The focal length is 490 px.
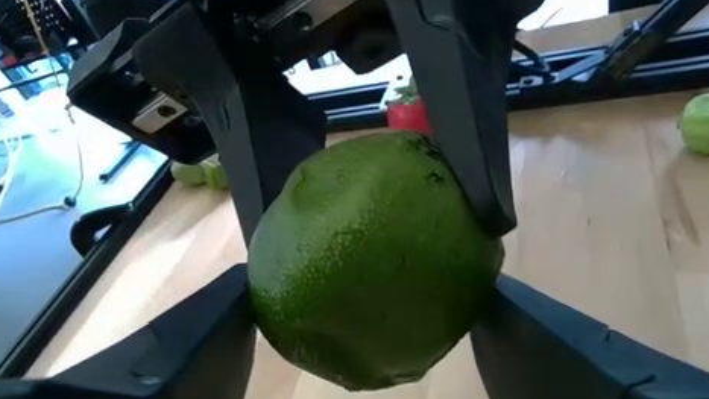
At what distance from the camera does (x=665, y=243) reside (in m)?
0.34

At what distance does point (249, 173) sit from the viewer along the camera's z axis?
11.7 centimetres

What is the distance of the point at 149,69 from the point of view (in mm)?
135

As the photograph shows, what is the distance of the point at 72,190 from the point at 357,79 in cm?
289.0

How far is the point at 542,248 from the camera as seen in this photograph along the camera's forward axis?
367mm

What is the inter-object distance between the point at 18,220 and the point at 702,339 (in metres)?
3.44

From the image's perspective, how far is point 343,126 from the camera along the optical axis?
1.920 ft

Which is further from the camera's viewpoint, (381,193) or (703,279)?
(703,279)

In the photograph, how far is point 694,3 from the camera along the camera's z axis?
1.320ft

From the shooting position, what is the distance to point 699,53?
460mm

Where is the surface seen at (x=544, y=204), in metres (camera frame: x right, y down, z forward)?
(0.150, 0.004, 0.400)

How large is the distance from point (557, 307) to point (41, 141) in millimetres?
4588

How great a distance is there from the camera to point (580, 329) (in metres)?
0.07

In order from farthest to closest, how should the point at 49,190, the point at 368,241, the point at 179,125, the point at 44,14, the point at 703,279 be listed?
the point at 49,190 → the point at 44,14 → the point at 703,279 → the point at 179,125 → the point at 368,241

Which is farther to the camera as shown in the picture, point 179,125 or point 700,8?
point 700,8

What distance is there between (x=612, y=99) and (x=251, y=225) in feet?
1.49

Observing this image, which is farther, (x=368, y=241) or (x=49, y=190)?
(x=49, y=190)

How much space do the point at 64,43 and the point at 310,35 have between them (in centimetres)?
257.5

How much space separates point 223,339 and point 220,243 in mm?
444

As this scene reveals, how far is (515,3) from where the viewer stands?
12.3cm

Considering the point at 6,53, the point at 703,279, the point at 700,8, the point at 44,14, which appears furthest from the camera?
the point at 6,53

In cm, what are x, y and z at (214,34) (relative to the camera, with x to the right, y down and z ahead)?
(-3.8, -4.5, 13.1)

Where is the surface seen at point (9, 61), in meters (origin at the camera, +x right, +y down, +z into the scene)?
(-1.749, -0.702, 2.365)
